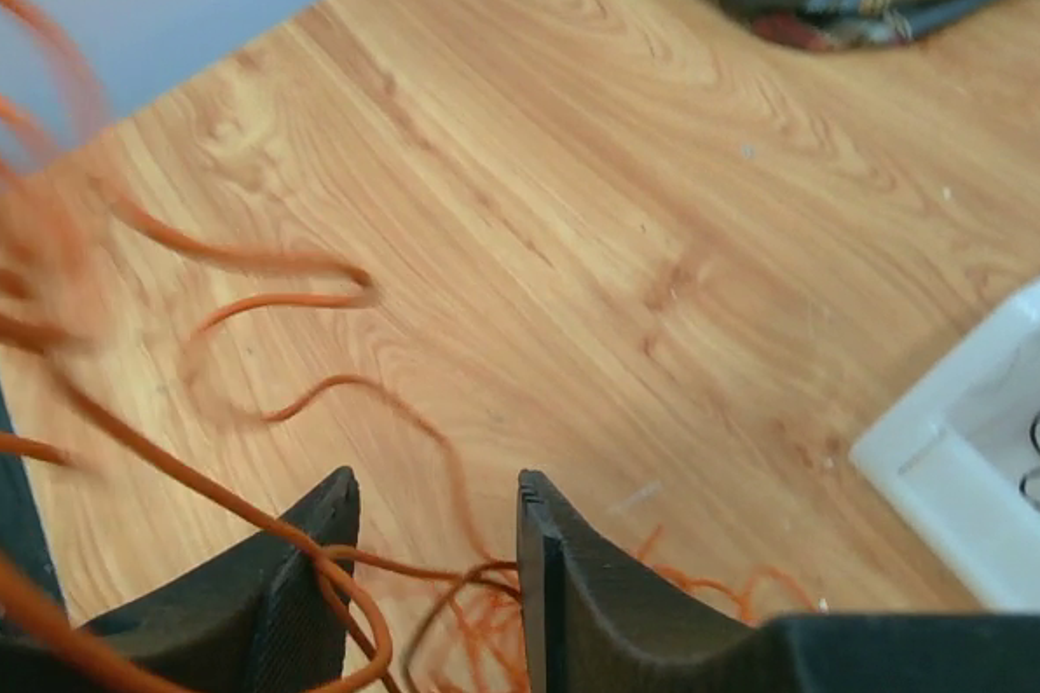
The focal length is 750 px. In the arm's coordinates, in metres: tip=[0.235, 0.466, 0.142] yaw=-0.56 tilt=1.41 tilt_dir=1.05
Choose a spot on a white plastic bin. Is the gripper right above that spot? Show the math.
White plastic bin: at (997, 501)
Where the gripper would land: (534, 641)
Offset right in the picture ≈ 0.137 m
Offset up in the picture ≈ 0.020 m
Picture right, in the arm's axes = (cos(yaw), sin(yaw)) = (cos(-0.56), sin(-0.56)) = (0.847, -0.531)
Picture up, in the arm's axes = (-sin(yaw), cos(yaw)) = (0.531, 0.847)
Move = offset right × picture right + offset up × picture up = 0.137 × (0.847, -0.531) + 0.020 × (0.531, 0.847) = (0.127, -0.056) m
New position = tip + move = (0.235, 0.466) + (0.127, -0.056) = (0.362, 0.410) m
Length of the move = √(0.127² + (-0.056)²) = 0.139 m
Lined up (within 0.02 m)? 0.139 ≥ 0.02, so no
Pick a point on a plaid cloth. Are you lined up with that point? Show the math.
Plaid cloth: at (817, 13)
Where the gripper would land: (534, 641)
Offset right in the picture ≈ 0.151 m
Offset up in the picture ≈ 0.275 m
Picture right, in the arm's axes = (cos(yaw), sin(yaw)) = (cos(-0.56), sin(-0.56)) = (0.847, -0.531)
Picture up, in the arm's axes = (-sin(yaw), cos(yaw)) = (0.531, 0.847)
Move = offset right × picture right + offset up × picture up = 0.151 × (0.847, -0.531) + 0.275 × (0.531, 0.847) = (0.274, 0.153) m
New position = tip + move = (0.235, 0.466) + (0.274, 0.153) = (0.509, 0.619) m
Length of the move = √(0.274² + 0.153²) = 0.314 m
Lined up (within 0.02 m)? 0.314 ≥ 0.02, so no
